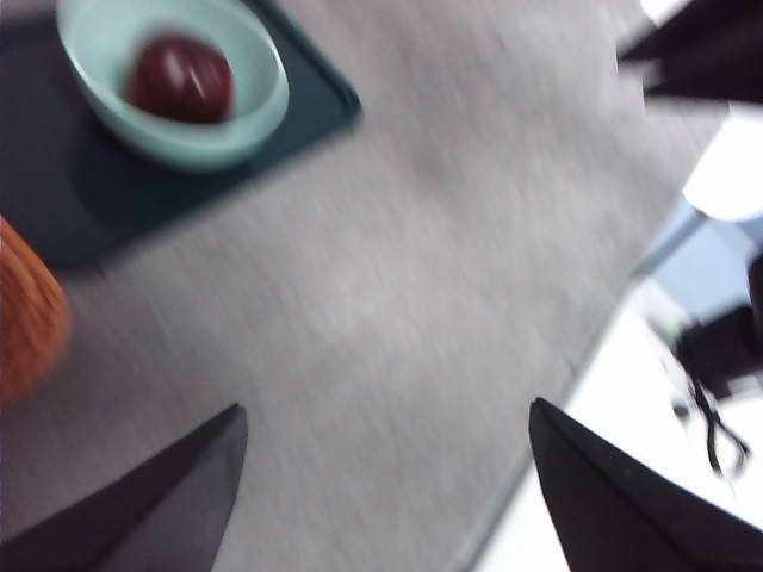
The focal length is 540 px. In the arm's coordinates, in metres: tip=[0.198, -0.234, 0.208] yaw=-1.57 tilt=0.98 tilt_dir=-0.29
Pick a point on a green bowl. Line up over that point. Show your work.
Green bowl: at (104, 32)
Spot straight below the gripper: (244, 535)
Gap right in the picture ≈ -0.131 m
Gap up in the picture ≈ 0.271 m
Picture right, in the arm's axes = (cos(yaw), sin(yaw)) = (cos(-1.57), sin(-1.57)) = (0.001, -1.000)
Picture up, in the arm's axes = (-sin(yaw), cos(yaw)) = (1.000, 0.001)
Move = gap right × picture right + gap up × picture up = -0.131 × (0.001, -1.000) + 0.271 × (1.000, 0.001) = (0.271, 0.131) m
Target = tip + move = (0.198, -0.234) + (0.271, 0.131) = (0.469, -0.103) m
Length of the move = √(0.271² + 0.131²) = 0.301 m
Lined up to begin with (within 0.02 m)? 0.301 ≥ 0.02, so no
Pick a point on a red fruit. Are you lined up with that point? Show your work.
Red fruit: at (181, 80)
Spot straight below the gripper: (244, 535)
Gap right in the picture ≈ -0.079 m
Gap up in the picture ≈ 0.231 m
Picture right, in the arm's axes = (cos(yaw), sin(yaw)) = (cos(-1.57), sin(-1.57)) = (0.001, -1.000)
Picture up, in the arm's axes = (-sin(yaw), cos(yaw)) = (1.000, 0.001)
Move = gap right × picture right + gap up × picture up = -0.079 × (0.001, -1.000) + 0.231 × (1.000, 0.001) = (0.231, 0.079) m
Target = tip + move = (0.198, -0.234) + (0.231, 0.079) = (0.429, -0.155) m
Length of the move = √(0.231² + 0.079²) = 0.244 m
Lined up (within 0.02 m)? 0.244 ≥ 0.02, so no
